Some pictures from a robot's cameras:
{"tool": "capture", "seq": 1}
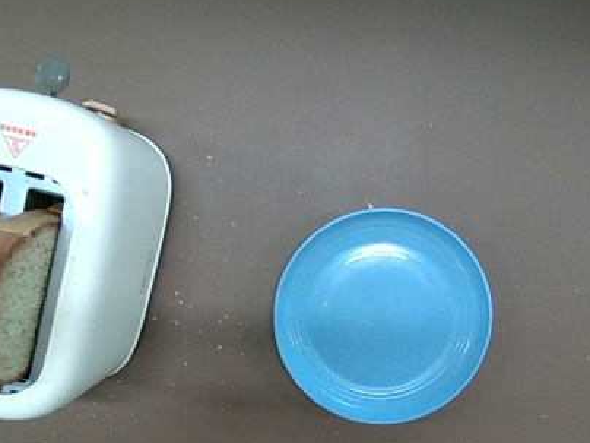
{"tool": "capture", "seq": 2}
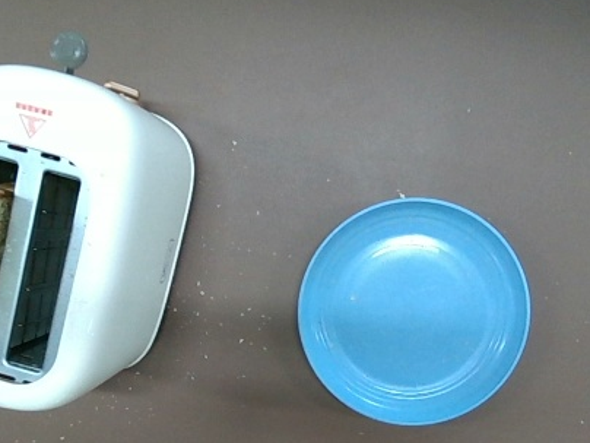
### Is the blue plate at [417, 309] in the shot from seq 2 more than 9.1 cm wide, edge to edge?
yes

